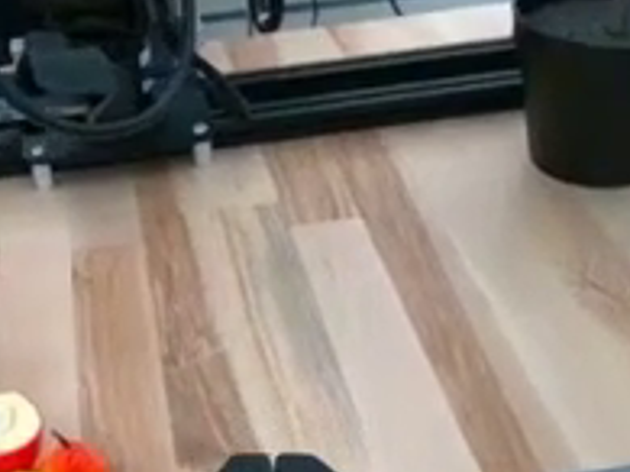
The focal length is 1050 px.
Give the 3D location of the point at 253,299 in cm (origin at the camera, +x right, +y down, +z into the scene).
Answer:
(-3.5, 3.5, 57.9)

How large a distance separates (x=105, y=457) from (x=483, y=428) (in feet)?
0.579

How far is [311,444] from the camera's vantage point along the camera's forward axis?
0.486 m

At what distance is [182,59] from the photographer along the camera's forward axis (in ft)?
2.187

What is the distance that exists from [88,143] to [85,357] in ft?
0.659

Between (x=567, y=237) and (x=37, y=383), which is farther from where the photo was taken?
(x=567, y=237)

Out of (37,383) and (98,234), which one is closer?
(37,383)

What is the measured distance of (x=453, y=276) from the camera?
0.596m

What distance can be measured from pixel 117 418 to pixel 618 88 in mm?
339

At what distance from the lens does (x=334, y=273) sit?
60.0cm

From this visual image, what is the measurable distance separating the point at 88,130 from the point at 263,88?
12.90 inches

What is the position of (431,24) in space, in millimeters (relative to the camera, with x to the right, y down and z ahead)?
(88, -166, 867)

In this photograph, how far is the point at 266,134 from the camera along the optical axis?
2.384 feet

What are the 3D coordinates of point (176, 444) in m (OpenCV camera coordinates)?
(-0.066, 0.098, 0.484)

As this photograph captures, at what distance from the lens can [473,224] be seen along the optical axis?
64.0 cm

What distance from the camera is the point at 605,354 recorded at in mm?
541

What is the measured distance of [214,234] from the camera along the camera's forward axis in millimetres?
633

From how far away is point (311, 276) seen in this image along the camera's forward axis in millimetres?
597

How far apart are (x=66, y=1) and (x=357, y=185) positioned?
0.697 feet

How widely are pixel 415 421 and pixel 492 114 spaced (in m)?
0.314
